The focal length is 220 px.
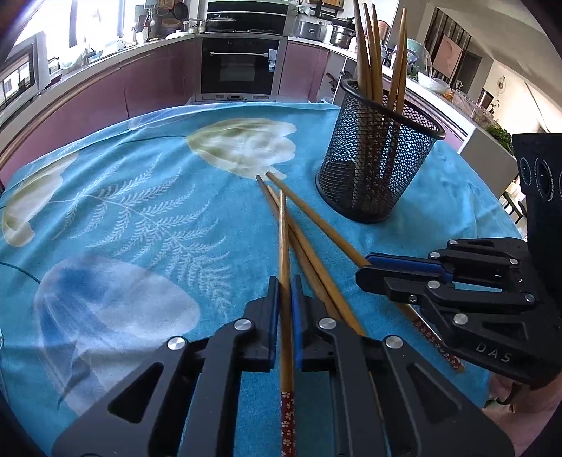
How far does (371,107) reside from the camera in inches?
4.40

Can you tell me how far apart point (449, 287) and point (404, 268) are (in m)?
0.034

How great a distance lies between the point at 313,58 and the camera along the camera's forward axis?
169.5 centimetres

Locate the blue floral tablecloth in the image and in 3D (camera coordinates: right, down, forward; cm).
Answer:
(123,211), at (-13.2, -1.3, 14.4)

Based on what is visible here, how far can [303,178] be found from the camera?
202 millimetres

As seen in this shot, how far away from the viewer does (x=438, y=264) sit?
0.346ft

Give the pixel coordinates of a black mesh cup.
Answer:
[378,155]

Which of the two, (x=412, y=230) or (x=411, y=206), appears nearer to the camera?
(x=412, y=230)

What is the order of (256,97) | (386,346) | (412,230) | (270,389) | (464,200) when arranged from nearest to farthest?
(386,346) → (270,389) → (412,230) → (464,200) → (256,97)

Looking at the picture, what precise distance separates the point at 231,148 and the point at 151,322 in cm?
18.1

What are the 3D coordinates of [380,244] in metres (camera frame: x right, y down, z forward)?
(0.081, 0.014, 0.168)

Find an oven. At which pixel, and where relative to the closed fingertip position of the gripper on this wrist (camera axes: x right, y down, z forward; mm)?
(242, 67), offset (-407, -1657, 1602)

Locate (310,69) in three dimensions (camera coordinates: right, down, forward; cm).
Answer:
(28.5, -164.1, 180.6)

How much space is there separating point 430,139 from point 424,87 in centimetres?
94.1

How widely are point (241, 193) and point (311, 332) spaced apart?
12.8 centimetres

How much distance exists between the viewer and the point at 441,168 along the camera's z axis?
0.293 metres

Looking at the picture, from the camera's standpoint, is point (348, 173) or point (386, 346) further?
point (348, 173)

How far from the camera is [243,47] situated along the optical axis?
1548mm

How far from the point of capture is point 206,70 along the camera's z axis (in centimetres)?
168.3

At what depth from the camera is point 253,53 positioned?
1617 millimetres

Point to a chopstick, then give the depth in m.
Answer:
(283,253), 0.139 m
